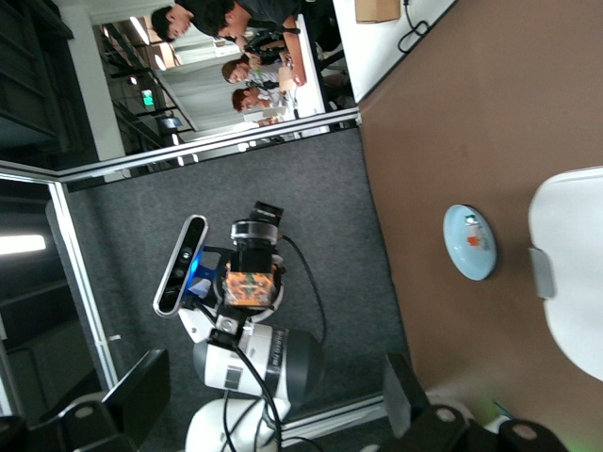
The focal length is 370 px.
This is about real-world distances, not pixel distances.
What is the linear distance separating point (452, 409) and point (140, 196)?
1528 mm

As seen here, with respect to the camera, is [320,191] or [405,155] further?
[320,191]

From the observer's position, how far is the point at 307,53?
2.14 m

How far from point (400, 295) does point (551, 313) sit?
1029 mm

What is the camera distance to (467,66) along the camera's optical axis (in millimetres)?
727

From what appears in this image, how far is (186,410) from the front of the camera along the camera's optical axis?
1.50 meters

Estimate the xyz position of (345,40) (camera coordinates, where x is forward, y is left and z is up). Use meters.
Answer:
(1.365, -0.156, 0.703)

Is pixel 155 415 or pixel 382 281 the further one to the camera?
pixel 382 281

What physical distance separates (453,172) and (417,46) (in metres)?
0.33

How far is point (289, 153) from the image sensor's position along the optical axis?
148.9 centimetres

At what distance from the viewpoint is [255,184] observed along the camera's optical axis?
1485 millimetres

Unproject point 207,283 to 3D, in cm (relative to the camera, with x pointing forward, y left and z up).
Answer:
(48.7, 12.8, -7.5)

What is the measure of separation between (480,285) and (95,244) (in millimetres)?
1387

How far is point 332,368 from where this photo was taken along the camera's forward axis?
151.6 cm

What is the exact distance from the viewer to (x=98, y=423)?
0.10 metres

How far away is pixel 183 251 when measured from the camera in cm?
46.0

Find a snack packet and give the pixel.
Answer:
[251,285]

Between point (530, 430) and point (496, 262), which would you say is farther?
point (496, 262)
